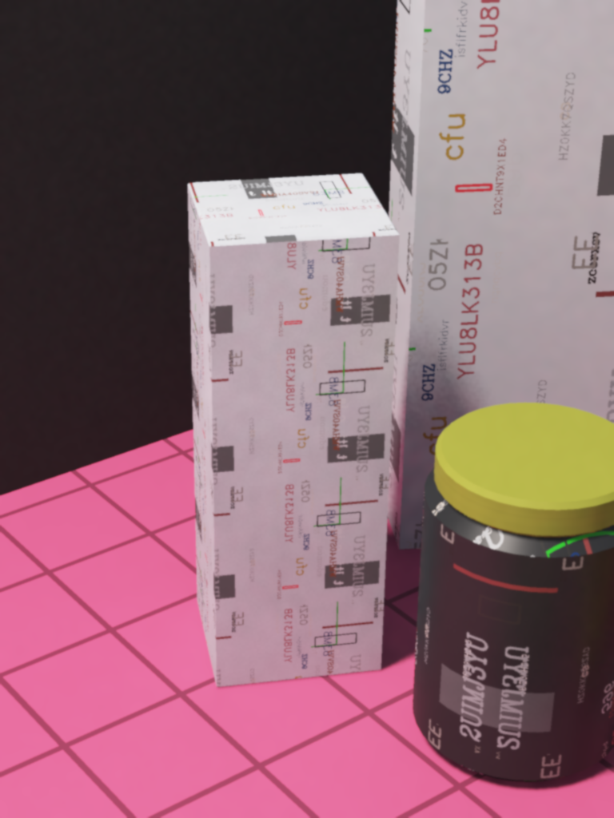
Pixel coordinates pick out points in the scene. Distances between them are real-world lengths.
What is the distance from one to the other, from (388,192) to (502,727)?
37.4cm

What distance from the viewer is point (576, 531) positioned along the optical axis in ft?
1.959

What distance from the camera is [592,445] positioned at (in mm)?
629

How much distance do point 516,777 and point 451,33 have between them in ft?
0.983

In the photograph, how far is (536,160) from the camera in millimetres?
712

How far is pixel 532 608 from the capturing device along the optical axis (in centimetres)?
60.8

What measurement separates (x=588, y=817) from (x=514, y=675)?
0.066 metres

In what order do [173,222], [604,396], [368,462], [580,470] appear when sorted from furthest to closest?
1. [173,222]
2. [604,396]
3. [368,462]
4. [580,470]

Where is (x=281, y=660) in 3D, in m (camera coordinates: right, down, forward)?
(-0.011, 0.106, 0.704)

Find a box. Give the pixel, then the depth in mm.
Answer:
[291, 422], 649 mm

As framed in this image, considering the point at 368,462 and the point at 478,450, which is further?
the point at 368,462

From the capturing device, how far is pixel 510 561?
0.601m

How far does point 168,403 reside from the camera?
0.882 m

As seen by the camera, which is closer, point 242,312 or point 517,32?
point 242,312

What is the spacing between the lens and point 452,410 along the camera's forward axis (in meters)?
0.765

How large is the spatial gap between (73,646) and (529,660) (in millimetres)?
216

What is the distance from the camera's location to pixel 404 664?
72.1 cm

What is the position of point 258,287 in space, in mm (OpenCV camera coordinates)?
(-18, -45, 619)
